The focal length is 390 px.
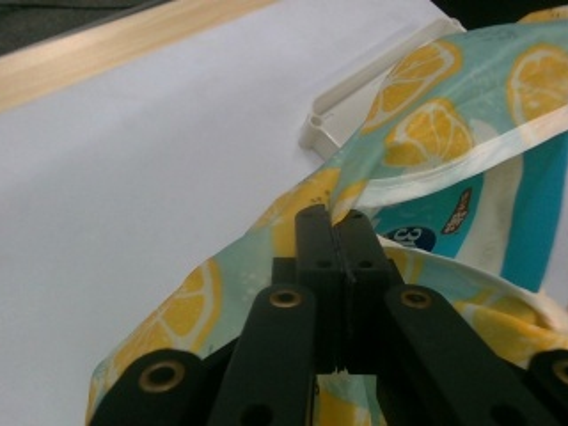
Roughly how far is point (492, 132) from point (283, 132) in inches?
11.11

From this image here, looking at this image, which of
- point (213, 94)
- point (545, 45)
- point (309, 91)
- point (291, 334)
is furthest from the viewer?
point (309, 91)

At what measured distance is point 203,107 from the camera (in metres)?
0.393

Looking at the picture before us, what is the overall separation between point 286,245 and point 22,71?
0.385m

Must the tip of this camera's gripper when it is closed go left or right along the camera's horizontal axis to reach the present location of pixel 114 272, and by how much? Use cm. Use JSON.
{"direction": "left", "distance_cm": 14.4}

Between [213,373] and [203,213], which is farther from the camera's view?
[203,213]

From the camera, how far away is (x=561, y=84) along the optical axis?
0.503 feet

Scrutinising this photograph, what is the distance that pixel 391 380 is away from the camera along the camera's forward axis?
7.1 cm

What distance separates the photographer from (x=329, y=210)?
118mm

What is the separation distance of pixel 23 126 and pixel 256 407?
372 mm

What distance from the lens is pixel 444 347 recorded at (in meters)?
0.058

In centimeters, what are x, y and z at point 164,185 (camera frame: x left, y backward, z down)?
(10.7, -34.5, -2.5)

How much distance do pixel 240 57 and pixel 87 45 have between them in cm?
16.0

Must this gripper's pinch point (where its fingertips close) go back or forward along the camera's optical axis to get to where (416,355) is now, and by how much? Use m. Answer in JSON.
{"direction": "back", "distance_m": 0.055}

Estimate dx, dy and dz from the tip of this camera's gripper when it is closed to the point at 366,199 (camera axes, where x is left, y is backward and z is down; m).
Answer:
(-0.016, -0.016, -0.012)

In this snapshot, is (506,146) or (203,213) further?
(203,213)

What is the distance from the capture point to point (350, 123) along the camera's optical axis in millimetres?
436

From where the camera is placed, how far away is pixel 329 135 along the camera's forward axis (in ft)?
1.245

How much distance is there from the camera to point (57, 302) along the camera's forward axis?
283mm

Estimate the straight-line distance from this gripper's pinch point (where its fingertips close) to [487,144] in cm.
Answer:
7.6

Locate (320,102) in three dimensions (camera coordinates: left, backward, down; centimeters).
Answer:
(-3.8, -40.5, -11.7)

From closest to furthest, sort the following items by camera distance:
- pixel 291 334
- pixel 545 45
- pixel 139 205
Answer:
pixel 291 334 → pixel 545 45 → pixel 139 205

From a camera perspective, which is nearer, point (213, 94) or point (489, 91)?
point (489, 91)

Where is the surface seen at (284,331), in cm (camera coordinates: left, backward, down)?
(0.0, -6.3, 1.9)

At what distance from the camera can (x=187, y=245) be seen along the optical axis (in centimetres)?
32.7

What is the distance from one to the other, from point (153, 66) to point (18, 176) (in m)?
0.168

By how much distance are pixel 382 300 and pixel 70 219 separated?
1.000ft
